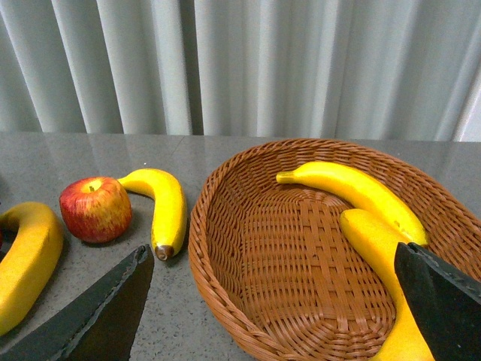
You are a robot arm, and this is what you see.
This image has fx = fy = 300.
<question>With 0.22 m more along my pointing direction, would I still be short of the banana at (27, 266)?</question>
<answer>no</answer>
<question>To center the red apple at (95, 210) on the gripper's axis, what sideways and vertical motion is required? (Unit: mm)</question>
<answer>The alignment correction needed for the red apple at (95, 210) in the tool frame is 161 mm to the left and 110 mm down.</answer>
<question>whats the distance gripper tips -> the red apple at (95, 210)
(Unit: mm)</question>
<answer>Distance from the claw tips to the red apple at (95, 210) is estimated at 265 mm.</answer>
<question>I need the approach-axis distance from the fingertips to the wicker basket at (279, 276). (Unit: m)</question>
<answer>The gripper's remaining advance to be level with the wicker basket at (279, 276) is 0.125 m.</answer>
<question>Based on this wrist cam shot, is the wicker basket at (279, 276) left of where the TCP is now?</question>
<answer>no</answer>
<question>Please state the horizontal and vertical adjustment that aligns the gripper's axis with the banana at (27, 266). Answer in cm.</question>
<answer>In the gripper frame, pointing the fingers straight at the banana at (27, 266) calls for a shift of 19.8 cm to the left and 12.6 cm down.</answer>
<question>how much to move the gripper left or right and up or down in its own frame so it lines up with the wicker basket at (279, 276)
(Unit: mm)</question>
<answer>The alignment correction needed for the wicker basket at (279, 276) in the end effector's frame is 28 mm to the right and 147 mm down.</answer>
